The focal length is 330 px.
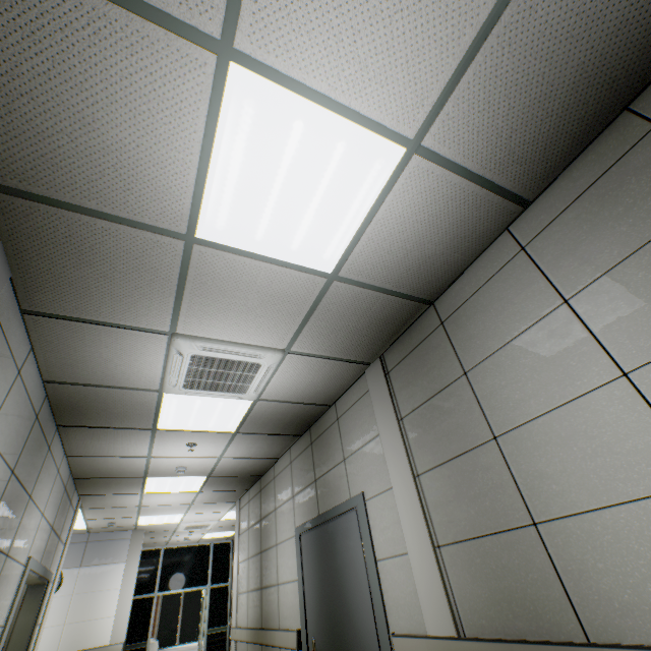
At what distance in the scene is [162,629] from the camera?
1902 cm

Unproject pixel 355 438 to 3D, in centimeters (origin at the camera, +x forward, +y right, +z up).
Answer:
(359, 33, -125)

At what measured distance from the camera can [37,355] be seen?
2.69m

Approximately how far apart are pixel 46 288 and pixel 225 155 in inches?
61.8

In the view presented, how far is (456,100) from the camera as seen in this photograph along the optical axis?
5.32 ft

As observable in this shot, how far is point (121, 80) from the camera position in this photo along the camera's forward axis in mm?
1393

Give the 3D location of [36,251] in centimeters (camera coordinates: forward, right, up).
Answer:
(196, -174, 44)

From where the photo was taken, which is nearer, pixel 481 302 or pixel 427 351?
pixel 481 302

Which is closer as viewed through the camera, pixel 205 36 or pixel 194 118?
pixel 205 36

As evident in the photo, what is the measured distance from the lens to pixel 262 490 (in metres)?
6.08

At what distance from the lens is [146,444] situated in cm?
435

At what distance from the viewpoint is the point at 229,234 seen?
204cm

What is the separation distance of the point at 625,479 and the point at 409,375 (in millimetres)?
1614

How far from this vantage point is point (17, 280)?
6.88 feet

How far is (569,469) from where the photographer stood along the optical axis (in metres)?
1.72

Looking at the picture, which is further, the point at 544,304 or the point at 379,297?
the point at 379,297

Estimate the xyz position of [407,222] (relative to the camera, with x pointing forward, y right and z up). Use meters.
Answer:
(2.15, 0.54, 0.68)

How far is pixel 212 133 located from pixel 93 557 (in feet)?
33.8

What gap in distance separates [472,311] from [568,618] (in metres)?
1.78

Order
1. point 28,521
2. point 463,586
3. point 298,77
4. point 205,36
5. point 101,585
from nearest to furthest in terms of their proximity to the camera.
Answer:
1. point 205,36
2. point 298,77
3. point 463,586
4. point 28,521
5. point 101,585

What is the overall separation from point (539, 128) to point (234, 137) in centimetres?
164

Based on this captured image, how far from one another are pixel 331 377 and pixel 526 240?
7.38 feet

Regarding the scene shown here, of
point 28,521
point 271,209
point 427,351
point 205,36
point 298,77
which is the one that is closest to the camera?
point 205,36
